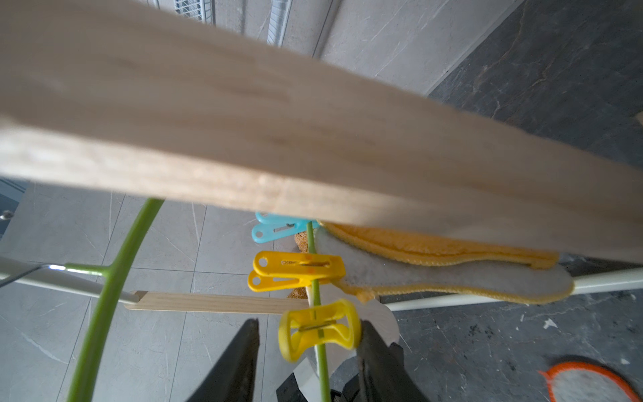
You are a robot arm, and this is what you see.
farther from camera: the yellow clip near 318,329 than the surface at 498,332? no
